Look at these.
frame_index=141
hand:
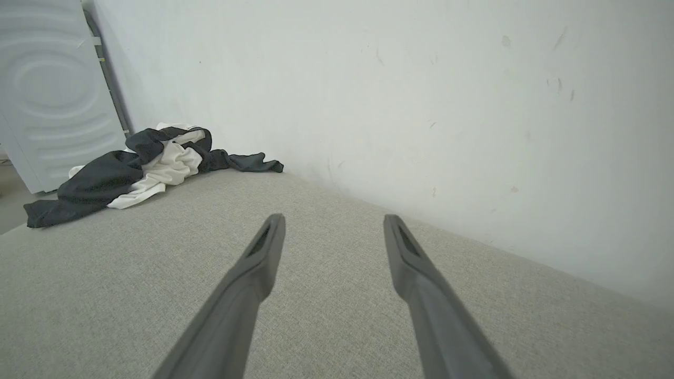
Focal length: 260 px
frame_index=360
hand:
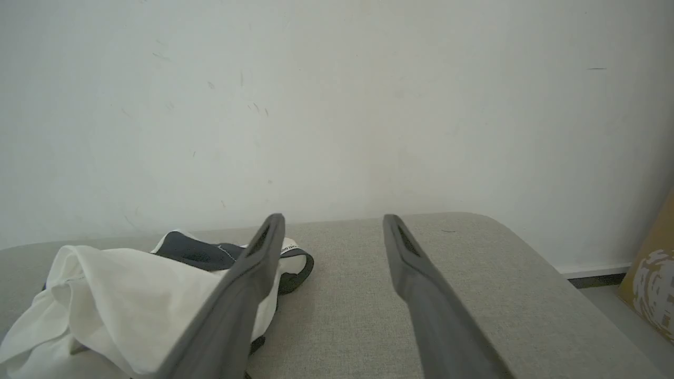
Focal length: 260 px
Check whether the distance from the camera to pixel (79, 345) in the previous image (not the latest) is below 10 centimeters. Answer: no
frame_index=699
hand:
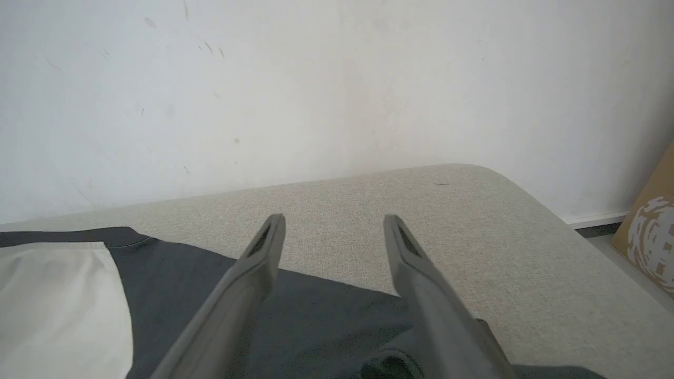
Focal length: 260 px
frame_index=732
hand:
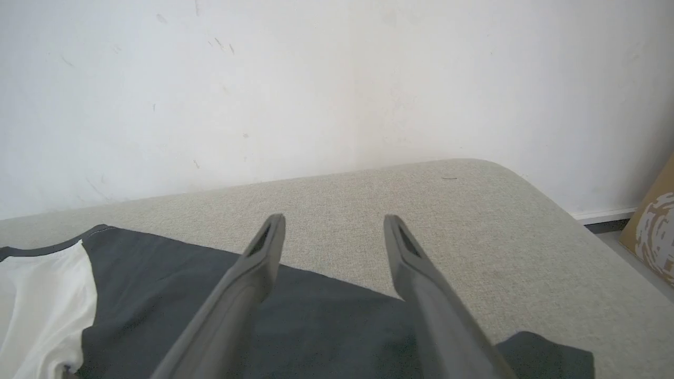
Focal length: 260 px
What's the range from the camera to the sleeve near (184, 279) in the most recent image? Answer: 24.5 centimeters
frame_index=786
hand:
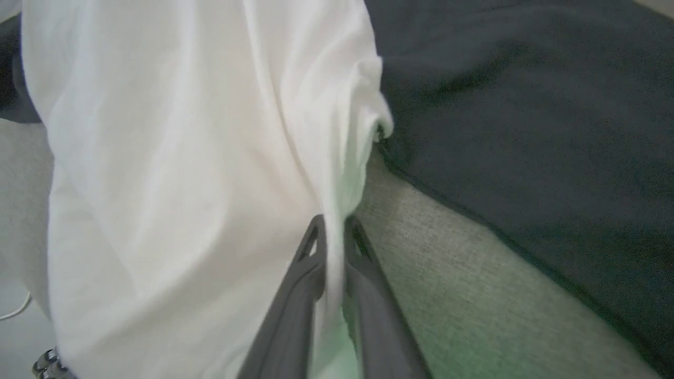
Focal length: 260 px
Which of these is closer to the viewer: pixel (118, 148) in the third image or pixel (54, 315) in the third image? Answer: pixel (54, 315) in the third image
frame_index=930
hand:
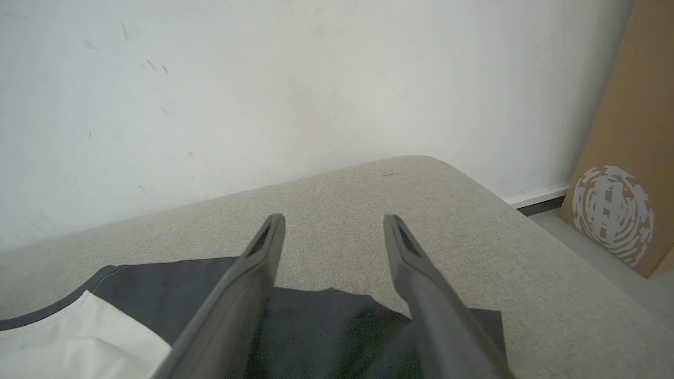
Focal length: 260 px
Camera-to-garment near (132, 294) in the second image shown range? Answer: 19.7 centimeters
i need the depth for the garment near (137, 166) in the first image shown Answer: 43.4 centimeters
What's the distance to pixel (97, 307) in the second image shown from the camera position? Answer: 17.8 centimeters
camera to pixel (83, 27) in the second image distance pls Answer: 45.8 centimeters
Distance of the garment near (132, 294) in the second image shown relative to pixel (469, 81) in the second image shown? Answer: 58.3 centimeters
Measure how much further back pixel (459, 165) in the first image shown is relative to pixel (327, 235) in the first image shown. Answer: 11.2 centimeters
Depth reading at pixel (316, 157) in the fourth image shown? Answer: 55.3 centimeters
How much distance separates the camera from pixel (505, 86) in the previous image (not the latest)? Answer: 11.2 centimeters
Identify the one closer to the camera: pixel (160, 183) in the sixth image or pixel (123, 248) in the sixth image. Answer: pixel (123, 248) in the sixth image
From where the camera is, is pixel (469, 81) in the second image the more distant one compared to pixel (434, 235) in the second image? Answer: yes
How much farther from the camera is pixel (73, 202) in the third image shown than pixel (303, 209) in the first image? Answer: 16.8 centimeters
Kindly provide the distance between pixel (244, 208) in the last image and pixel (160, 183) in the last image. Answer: 28.4 centimeters
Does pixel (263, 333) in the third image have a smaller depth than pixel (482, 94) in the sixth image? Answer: yes
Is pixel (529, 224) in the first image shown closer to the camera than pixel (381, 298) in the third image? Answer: no
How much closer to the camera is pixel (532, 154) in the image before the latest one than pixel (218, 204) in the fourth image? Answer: 27.7 centimeters
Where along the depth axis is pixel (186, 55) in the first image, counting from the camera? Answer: 86.3 centimeters
